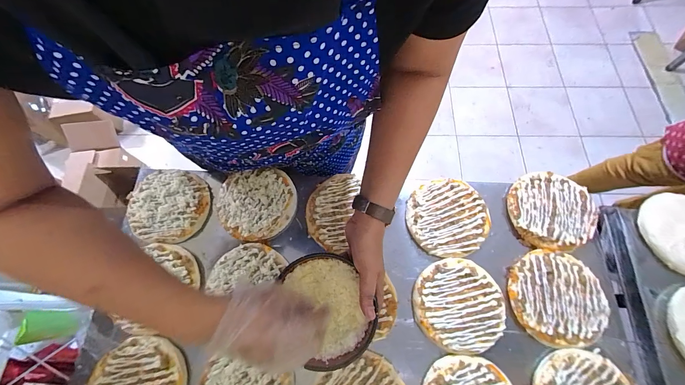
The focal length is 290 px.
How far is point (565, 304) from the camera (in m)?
0.478
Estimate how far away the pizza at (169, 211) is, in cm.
55.4
